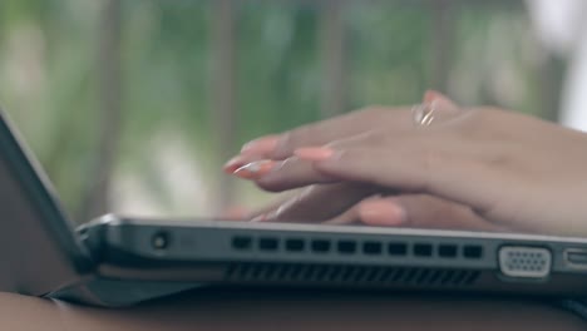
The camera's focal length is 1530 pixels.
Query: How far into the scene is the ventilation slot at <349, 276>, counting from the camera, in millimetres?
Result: 481 mm
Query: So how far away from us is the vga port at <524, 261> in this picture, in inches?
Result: 19.2 in
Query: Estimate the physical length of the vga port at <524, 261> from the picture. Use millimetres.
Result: 16 mm
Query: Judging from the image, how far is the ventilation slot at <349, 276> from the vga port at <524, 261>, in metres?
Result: 0.057 m
